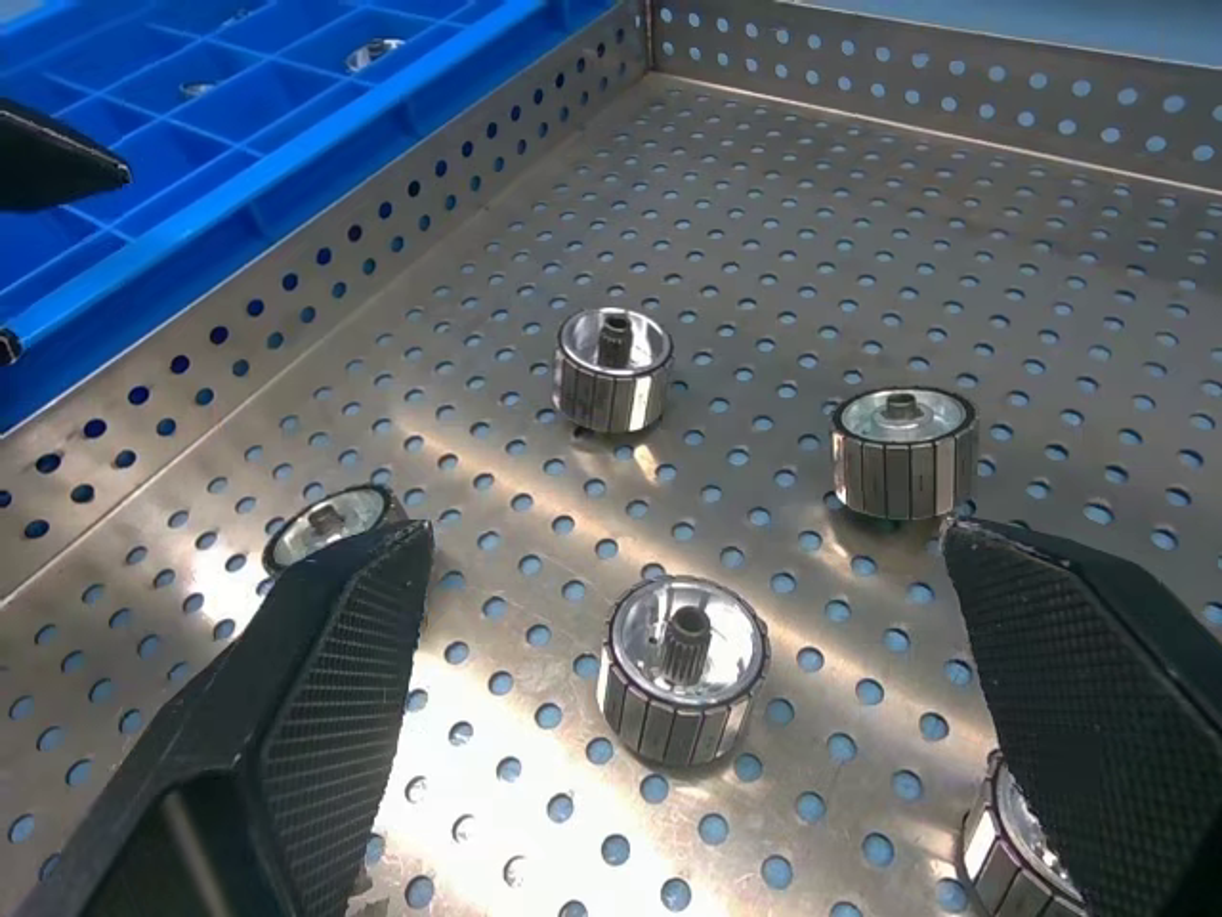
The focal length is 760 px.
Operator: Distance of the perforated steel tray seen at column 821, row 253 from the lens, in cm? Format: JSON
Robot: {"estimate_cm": 31.1}
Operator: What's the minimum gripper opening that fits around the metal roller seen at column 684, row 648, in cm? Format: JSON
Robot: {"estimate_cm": 3.5}
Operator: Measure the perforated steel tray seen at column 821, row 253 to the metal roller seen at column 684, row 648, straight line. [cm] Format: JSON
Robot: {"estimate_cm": 20.6}
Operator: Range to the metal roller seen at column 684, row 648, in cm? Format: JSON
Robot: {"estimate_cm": 16.7}
